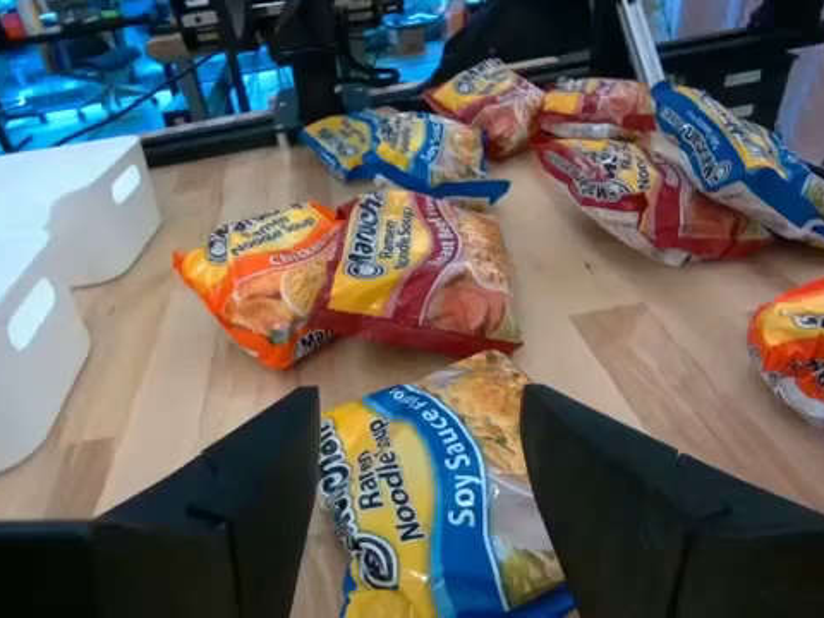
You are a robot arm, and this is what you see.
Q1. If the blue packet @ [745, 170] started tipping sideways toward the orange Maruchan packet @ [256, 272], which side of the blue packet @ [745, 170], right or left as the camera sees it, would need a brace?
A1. left

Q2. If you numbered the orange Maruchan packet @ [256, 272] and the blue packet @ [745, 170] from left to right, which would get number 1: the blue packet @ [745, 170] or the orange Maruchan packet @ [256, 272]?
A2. the orange Maruchan packet

